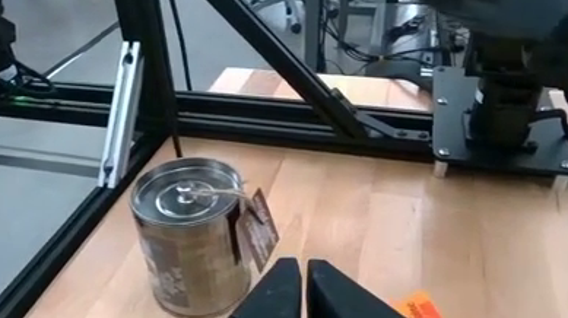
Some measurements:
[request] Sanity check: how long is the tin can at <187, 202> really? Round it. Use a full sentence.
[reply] The actual length of the tin can at <187, 202> is close to 11 cm.
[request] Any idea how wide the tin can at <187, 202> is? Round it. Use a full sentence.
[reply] Width-wise, the tin can at <187, 202> comes in at 6 cm.
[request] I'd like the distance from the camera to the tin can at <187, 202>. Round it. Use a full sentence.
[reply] From where the picture was taken, the tin can at <187, 202> is about 31 cm away.
